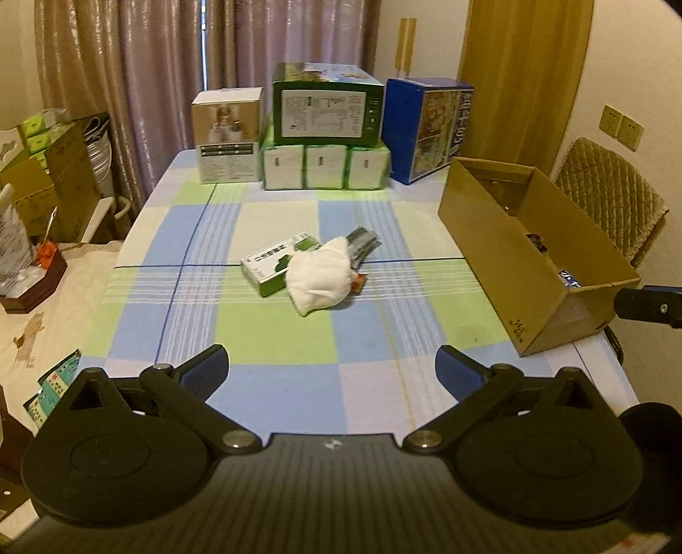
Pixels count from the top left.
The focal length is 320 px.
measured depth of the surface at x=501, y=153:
88.3 cm
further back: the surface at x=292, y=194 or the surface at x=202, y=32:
The surface at x=202, y=32
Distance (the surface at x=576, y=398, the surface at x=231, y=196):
62.5 cm
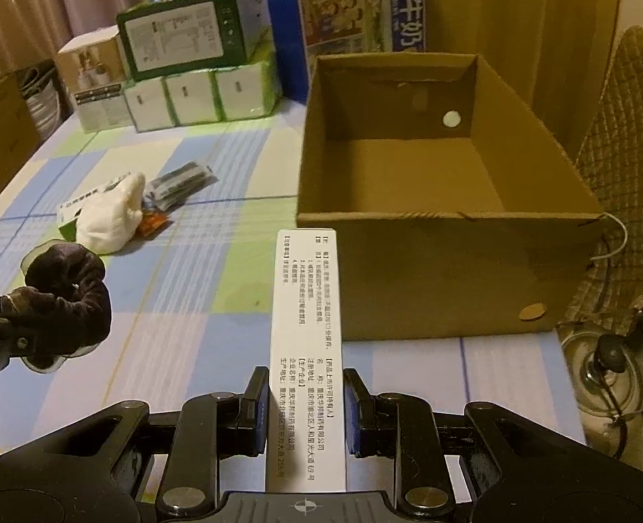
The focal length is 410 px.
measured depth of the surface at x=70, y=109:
155.8 cm
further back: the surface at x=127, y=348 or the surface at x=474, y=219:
The surface at x=127, y=348
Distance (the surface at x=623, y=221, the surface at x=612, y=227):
3.9 cm
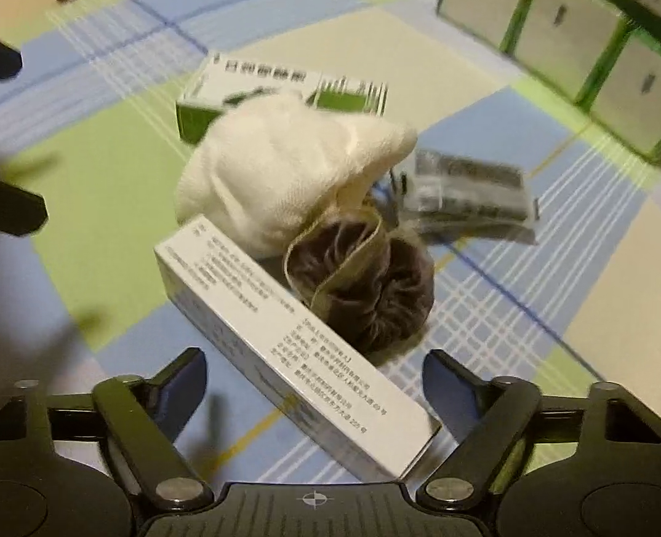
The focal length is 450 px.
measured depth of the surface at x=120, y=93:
26.8 cm
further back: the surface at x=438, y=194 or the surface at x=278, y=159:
The surface at x=438, y=194
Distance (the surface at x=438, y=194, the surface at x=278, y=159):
8.7 cm
